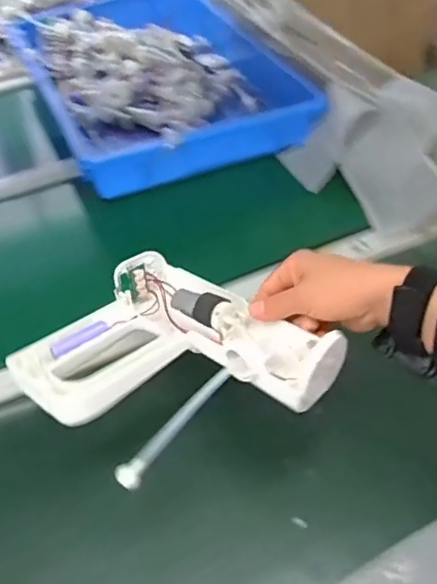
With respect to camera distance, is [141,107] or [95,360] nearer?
[95,360]

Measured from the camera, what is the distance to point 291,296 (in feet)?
1.415

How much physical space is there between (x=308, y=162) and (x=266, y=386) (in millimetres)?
453

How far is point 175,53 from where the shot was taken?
3.120 feet

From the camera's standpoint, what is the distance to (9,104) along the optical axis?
6.129 ft

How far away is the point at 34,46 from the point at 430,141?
0.731 meters

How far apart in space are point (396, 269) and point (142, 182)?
433 mm

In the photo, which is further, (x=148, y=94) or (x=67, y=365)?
(x=148, y=94)

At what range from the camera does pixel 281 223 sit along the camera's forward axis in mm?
766

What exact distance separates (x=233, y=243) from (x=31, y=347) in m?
0.399

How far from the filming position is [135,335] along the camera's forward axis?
1.514 feet

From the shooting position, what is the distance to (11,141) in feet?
6.357

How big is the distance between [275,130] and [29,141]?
147.2cm

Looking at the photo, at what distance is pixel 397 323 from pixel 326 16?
2.105m

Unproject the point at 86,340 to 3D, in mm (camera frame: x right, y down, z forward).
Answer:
(-114, 41, 457)

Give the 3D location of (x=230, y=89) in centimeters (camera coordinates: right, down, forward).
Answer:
(2.0, -35.2, 91.8)

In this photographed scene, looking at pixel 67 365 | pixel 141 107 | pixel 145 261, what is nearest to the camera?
pixel 67 365

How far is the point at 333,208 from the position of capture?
2.424ft

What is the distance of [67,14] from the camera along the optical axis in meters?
1.018

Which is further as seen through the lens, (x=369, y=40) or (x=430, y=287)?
(x=369, y=40)

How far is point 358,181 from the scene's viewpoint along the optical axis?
74.0cm

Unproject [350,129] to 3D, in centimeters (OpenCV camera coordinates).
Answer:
(18.2, -22.6, 74.2)

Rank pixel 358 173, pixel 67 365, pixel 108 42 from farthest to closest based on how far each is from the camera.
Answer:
pixel 108 42
pixel 358 173
pixel 67 365
